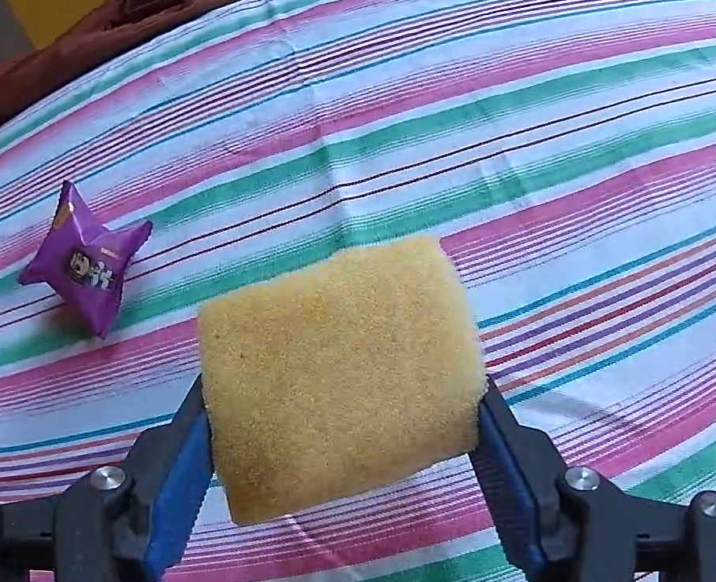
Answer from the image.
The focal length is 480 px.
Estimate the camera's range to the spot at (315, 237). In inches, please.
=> 7.9 in
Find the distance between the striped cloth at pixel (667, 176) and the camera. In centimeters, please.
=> 18.0 cm
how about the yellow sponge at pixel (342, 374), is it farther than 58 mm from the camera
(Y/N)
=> Y
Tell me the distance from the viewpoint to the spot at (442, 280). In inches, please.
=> 4.5 in
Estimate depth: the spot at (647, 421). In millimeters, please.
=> 146 mm
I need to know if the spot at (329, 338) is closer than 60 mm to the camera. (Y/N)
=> N
